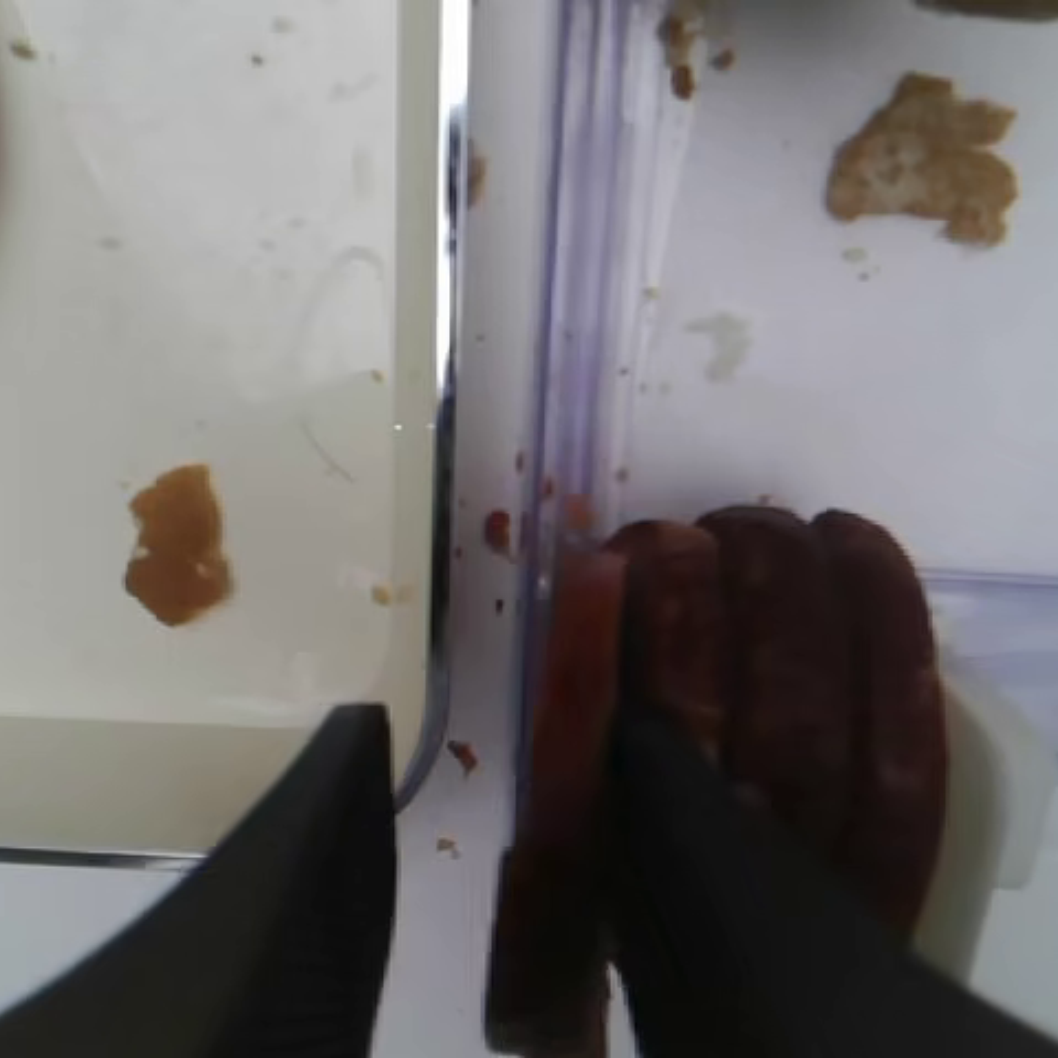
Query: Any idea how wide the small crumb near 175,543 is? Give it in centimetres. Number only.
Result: 1.4
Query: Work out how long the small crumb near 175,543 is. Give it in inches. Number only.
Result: 1.0
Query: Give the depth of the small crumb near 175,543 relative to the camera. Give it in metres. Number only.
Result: 0.170
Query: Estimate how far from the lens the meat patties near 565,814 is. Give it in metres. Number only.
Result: 0.109
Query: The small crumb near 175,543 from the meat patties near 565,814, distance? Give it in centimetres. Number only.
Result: 8.7
